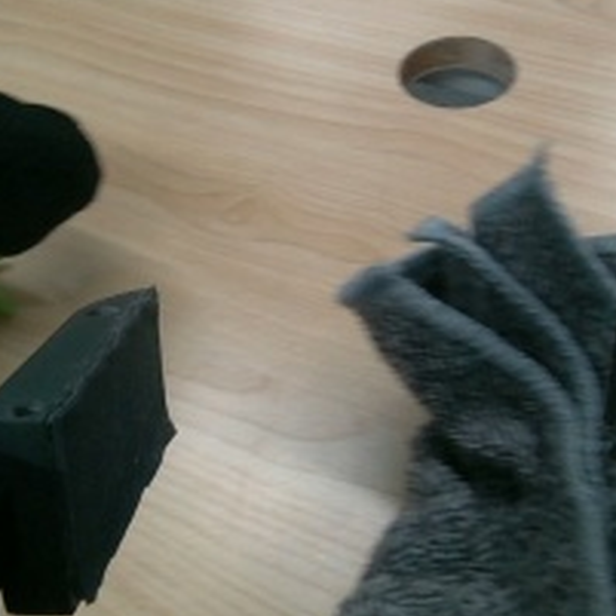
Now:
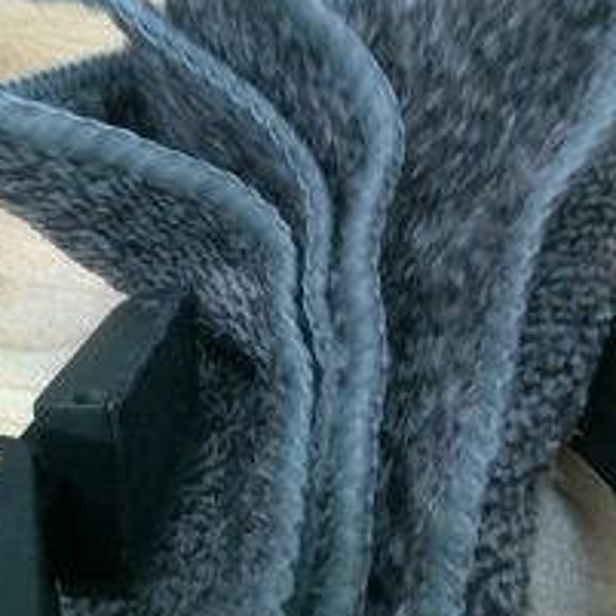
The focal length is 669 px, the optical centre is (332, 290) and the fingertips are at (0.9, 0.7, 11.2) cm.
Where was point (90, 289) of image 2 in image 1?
[343, 399]
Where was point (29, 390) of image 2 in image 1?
[301, 470]
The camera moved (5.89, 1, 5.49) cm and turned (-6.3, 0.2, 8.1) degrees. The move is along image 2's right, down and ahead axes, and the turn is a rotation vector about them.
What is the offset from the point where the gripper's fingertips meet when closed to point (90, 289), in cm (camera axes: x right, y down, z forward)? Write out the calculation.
Match in image 1: (343, 399)
Lens distortion: small
Corrected for the turn = (343, 399) rotated by (6.3, -0.2, -8.1) degrees = (350, 322)
Parallax in x = 350 - 90 = 260 px
Pixels from centre = 350 - 332 = 18 px
Depth = (focal length * move right - pixels from centre * move ahead) / parallax = (669 * 5.89 - 18 * 5.49) / 260 = (3940.41 - 98.82) / 260 = 3841.59 / 260 = 14.8 cm
Right of the camera = (x - centre x) * depth / focal length = (90 - 332) * 14.8 / 669 = -5.4 cm
Down from the camera = (y - centre y) * depth / focal length = (289 - 290) * 14.8 / 669 = 0.0 cm
From the fingertips = (right, down, depth) - fingertips = (-5.4, 0.0, 14.8) - (0.9, 0.7, 11.2) = (-6.3, -0.7, 3.6) cm
Would the fingertips close on that exact spot? no
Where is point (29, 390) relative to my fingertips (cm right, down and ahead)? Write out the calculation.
Match in image 1: (301, 470)
Lens distortion: small
Corrected for the turn = (301, 470) rotated by (6.3, -0.2, -8.1) degrees = (319, 396)
Parallax in x = 319 - 29 = 290 px
Pixels from centre = 319 - 332 = -13 px
Depth = (focal length * move right - pixels from centre * move ahead) / parallax = (669 * 5.89 - (-13) * 5.49) / 290 = (3940.41 - (-71.37)) / 290 = 4011.78 / 290 = 13.8 cm
Right of the camera = (x - centre x) * depth / focal length = (29 - 332) * 13.8 / 669 = -6.3 cm
Down from the camera = (y - centre y) * depth / focal length = (390 - 290) * 13.8 / 669 = 2.1 cm
From the fingertips = (right, down, depth) - fingertips = (-6.3, 2.1, 13.8) - (0.9, 0.7, 11.2) = (-7.2, 1.4, 2.6) cm
Would the fingertips close on that exact spot? no
